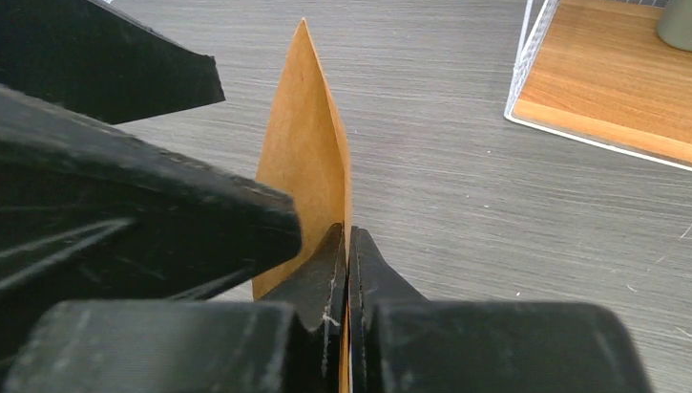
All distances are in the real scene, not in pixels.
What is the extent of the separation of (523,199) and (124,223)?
40.6 cm

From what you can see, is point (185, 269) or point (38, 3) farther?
point (38, 3)

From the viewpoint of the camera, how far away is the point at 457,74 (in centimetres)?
49.5

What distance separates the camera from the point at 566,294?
368 millimetres

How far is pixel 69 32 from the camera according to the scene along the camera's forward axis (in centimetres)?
13.0

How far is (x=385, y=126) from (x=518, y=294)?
9.25 inches

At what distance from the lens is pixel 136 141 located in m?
0.068

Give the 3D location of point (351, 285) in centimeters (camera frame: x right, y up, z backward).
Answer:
(0.1, -2.0, -9.5)

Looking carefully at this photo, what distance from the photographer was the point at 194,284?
0.086 meters

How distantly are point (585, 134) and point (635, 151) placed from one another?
49 mm

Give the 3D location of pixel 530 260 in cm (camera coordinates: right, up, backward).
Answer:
(17.5, -6.1, -38.8)

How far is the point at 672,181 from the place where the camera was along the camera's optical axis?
386 millimetres

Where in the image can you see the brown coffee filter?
(307, 141)

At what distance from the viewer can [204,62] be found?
0.504 feet

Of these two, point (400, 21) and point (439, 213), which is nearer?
point (439, 213)

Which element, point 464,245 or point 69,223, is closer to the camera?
point 69,223

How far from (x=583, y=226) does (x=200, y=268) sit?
0.399 m

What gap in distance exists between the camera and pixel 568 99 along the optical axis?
0.431 meters
